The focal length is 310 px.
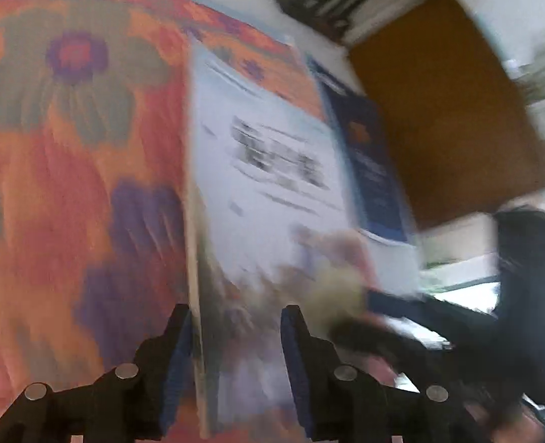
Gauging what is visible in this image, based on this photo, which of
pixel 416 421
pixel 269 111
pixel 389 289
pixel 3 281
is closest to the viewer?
pixel 416 421

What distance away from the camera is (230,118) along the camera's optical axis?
0.192 metres

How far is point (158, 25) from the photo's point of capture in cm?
17.4

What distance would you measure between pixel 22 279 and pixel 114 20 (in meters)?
0.167

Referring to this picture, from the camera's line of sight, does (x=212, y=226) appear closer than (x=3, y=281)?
No

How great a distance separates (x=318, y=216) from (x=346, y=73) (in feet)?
0.998

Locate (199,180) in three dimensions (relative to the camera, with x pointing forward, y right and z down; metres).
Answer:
(0.160, -0.038, -0.022)

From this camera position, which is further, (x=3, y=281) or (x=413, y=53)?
(x=413, y=53)

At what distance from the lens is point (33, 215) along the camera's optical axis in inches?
3.81

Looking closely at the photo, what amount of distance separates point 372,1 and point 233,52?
1.102 feet

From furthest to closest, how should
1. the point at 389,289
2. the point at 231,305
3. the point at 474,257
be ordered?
the point at 474,257 > the point at 389,289 > the point at 231,305

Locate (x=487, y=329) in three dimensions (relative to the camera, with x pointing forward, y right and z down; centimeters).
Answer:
(17.2, 15.6, 7.3)

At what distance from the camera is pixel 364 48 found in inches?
18.85

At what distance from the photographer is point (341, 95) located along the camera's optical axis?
0.353 meters

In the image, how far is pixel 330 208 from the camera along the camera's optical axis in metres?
0.239

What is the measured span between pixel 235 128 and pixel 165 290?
0.371ft

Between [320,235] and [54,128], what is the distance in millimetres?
177

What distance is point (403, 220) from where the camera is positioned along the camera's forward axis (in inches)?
14.52

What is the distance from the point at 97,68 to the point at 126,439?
169 millimetres

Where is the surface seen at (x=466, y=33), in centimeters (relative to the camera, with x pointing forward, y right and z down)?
(34.0, 30.7, -28.8)

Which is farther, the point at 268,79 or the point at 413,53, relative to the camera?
the point at 413,53

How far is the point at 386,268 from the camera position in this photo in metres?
0.292

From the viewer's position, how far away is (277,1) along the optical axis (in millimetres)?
362
